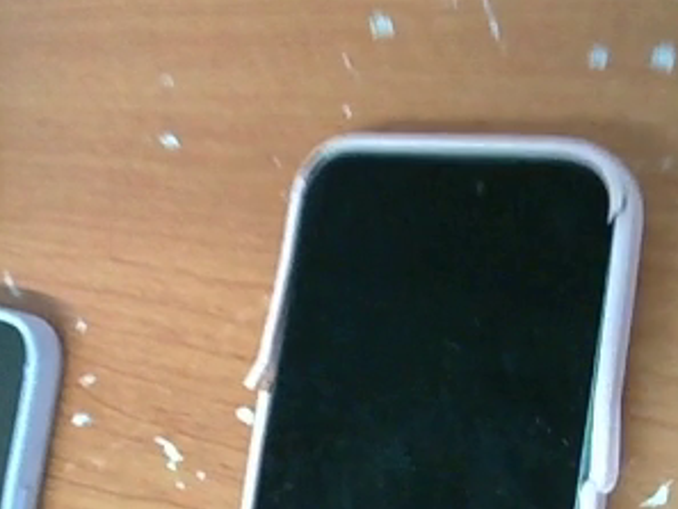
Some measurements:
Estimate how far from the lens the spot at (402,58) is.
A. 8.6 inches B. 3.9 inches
A.
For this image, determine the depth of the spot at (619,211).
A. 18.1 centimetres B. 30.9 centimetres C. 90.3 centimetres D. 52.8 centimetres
A.
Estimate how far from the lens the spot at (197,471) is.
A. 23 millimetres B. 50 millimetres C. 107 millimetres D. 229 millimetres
D.
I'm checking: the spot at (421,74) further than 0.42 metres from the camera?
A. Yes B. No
B.
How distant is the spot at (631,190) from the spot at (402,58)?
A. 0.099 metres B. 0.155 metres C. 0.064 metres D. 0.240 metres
C.
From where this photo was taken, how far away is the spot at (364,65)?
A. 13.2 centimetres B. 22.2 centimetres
B.
